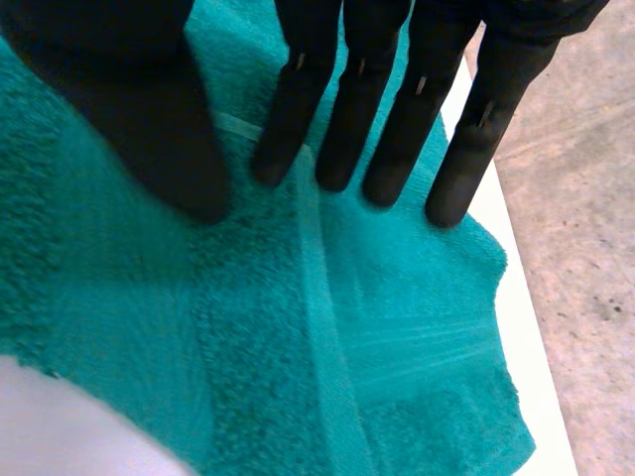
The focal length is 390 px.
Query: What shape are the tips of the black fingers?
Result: The fingertips are rounded.
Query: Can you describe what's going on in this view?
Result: A black robotic hand is reaching over a teal, fluffy towel that lies on a white surface. Beyond the white edge, a mottled, greyish-beige surface is visible on the right. Part of something pale and smooth shows in the lower left corner.
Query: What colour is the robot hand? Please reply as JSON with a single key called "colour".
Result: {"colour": "black"}
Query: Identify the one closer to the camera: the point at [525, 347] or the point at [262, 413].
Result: Pretty sure it's the point at [262, 413].
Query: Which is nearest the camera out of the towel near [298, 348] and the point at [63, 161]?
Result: The point at [63, 161] is closer.
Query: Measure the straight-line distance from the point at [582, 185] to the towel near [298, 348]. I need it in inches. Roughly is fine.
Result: ~17 inches
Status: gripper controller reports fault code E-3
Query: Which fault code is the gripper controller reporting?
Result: Fault code E-3.
